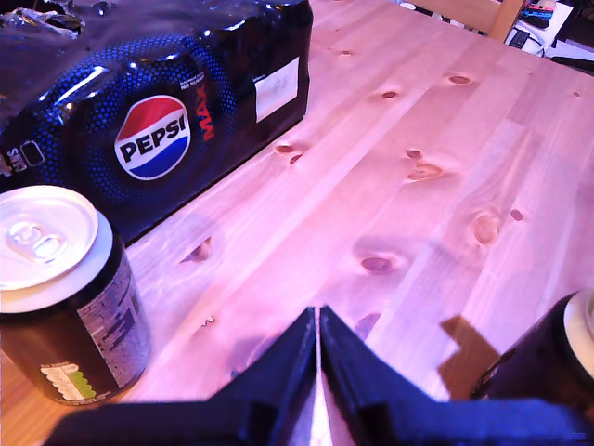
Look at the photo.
Judging by eye, the spot at (150, 309) is 0.277 m from the camera.
Judging by eye, the black shrink-wrapped Pepsi multipack seen at (159, 111) is 0.271 m from the camera.
Judging by eye, the spot at (251, 84) is 0.335 m from the camera.
Judging by eye, the spot at (282, 32) is 0.340 m from the camera.
Judging by eye, the spot at (472, 19) is 0.688 m from the camera.
